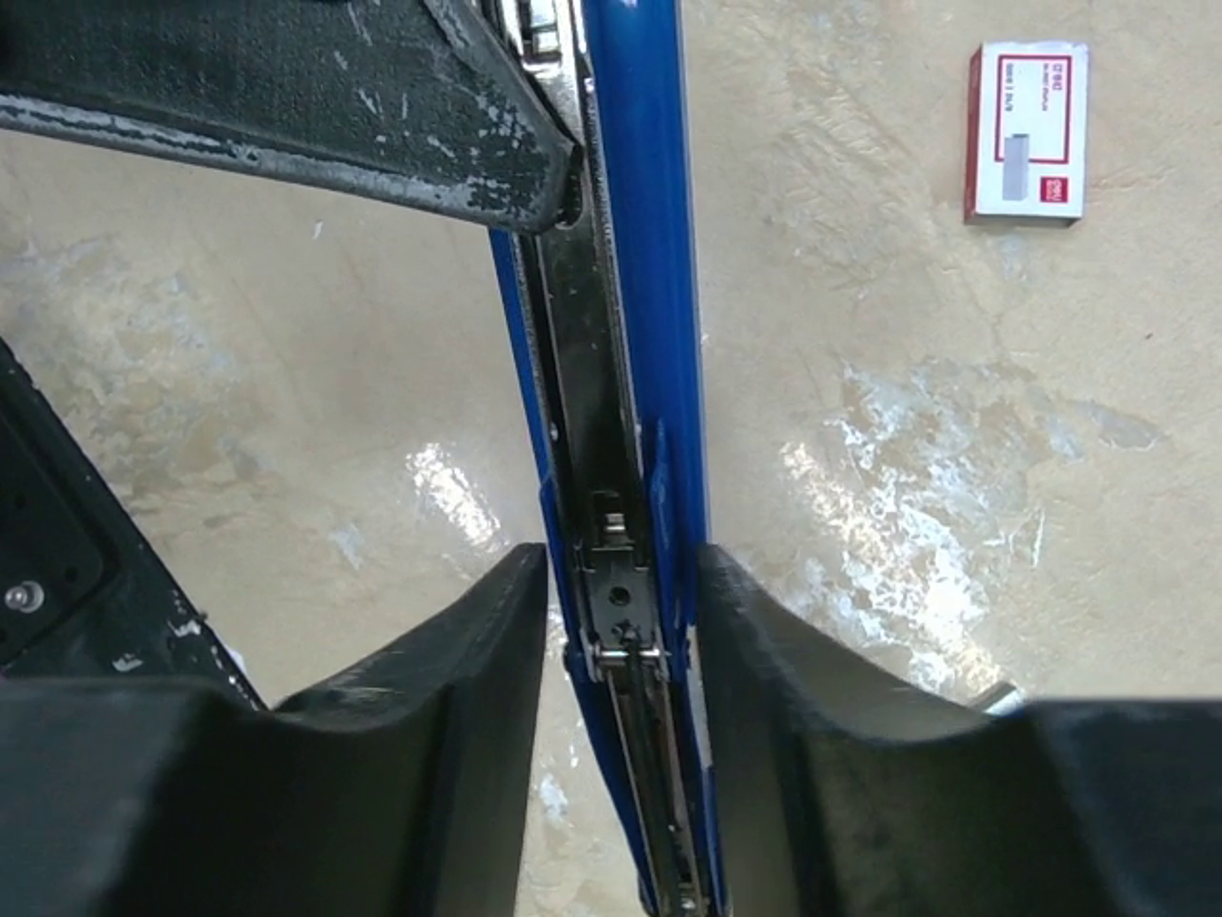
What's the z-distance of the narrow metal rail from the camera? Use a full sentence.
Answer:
The distance between the lens and the narrow metal rail is 120 millimetres.
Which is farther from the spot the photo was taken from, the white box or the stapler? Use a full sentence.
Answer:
Measured from the camera, the farther of the white box and the stapler is the white box.
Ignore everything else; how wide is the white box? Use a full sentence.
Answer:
Side to side, the width of the white box is about 42 millimetres.
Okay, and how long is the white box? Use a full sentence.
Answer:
Lengthwise, the white box comes in at around 69 millimetres.
